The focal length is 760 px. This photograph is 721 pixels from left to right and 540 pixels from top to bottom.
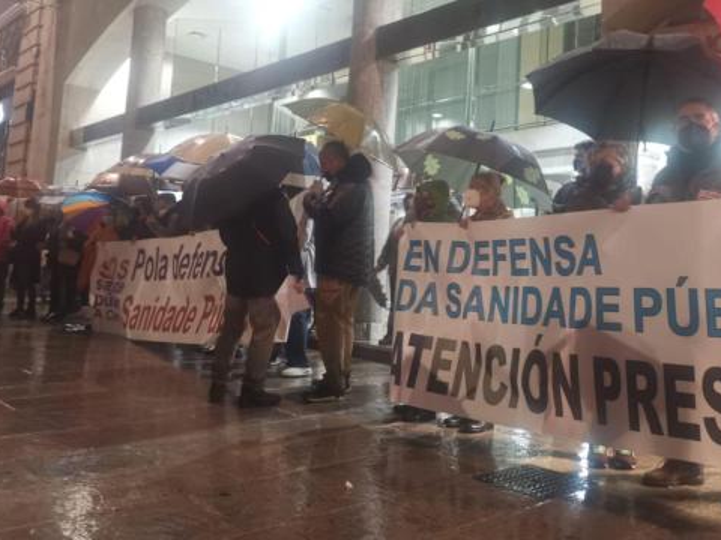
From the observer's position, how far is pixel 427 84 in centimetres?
1751

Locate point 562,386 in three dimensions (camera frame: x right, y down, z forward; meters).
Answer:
(1.03, 0.59, 3.82)

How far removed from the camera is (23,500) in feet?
11.2

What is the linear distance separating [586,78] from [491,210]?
0.97 metres

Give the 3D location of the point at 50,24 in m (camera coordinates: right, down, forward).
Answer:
(-8.00, -6.34, 20.02)

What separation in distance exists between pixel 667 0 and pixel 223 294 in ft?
16.2

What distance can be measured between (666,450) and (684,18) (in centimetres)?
476

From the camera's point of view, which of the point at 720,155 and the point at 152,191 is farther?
the point at 152,191

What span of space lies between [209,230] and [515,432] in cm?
400

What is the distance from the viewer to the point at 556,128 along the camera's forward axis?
14973mm

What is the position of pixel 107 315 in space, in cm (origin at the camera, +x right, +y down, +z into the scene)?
(-307, 56, 939)

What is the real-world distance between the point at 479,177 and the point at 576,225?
1047 millimetres

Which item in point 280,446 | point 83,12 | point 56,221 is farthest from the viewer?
point 83,12

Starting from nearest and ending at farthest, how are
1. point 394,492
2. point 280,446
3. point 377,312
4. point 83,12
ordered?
point 394,492, point 280,446, point 377,312, point 83,12

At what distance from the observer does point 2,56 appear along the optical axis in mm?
24042

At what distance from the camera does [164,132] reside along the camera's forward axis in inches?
639

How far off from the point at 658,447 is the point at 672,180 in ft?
4.49

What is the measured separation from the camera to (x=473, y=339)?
4.33 m

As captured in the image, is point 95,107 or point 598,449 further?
point 95,107

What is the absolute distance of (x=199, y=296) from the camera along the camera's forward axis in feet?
24.6

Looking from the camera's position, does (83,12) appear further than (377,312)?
Yes

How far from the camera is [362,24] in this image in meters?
9.73

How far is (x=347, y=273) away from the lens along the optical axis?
5.51 metres
